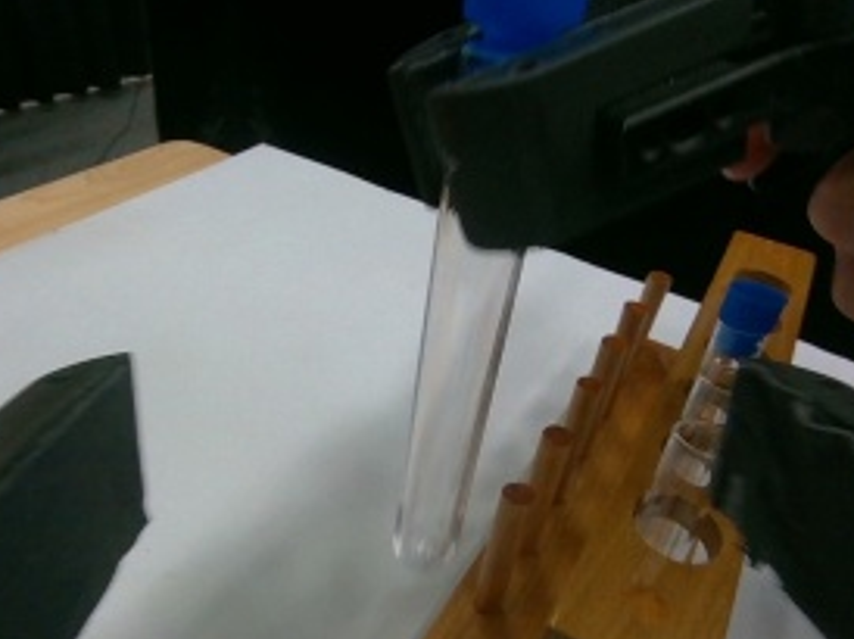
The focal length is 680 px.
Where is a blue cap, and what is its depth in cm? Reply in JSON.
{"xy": [755, 300], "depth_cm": 19.5}
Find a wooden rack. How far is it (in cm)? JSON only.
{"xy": [578, 631], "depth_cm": 14.9}
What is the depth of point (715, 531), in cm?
17.4
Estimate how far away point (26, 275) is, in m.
0.39
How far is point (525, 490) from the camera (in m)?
0.20
